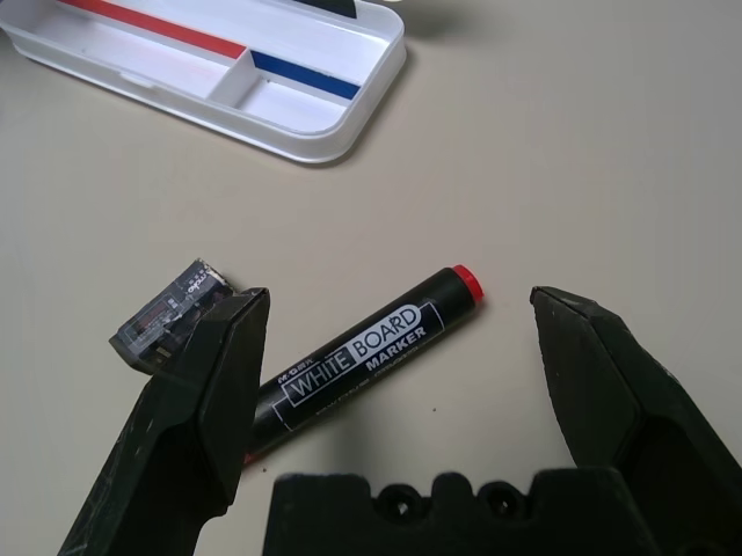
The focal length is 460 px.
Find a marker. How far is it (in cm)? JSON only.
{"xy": [383, 341], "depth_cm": 14.7}
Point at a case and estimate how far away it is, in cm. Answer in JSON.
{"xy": [286, 75], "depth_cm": 21.5}
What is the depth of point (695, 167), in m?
0.182
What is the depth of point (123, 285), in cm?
17.9
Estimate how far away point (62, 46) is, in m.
0.221
